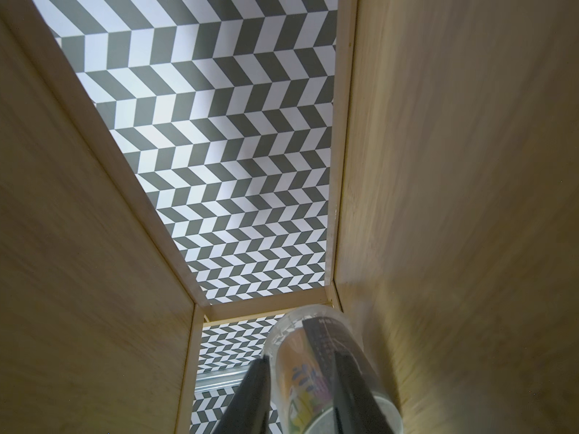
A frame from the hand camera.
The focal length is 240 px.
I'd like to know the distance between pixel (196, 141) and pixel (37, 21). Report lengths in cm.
~19.9cm
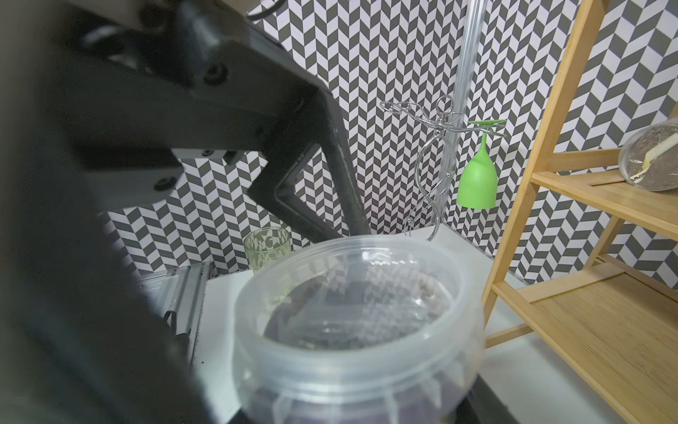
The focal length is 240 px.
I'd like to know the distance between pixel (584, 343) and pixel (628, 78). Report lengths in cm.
~39.2cm
